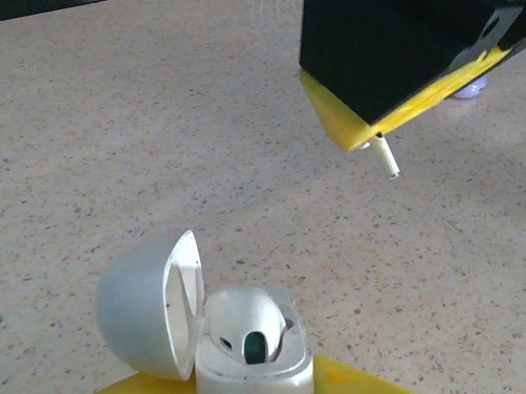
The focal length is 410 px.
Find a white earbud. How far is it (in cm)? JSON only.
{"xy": [248, 325], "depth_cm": 6.6}
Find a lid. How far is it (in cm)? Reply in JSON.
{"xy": [151, 290], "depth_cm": 6.4}
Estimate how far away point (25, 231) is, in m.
0.26
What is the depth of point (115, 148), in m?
0.32
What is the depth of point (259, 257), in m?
0.26
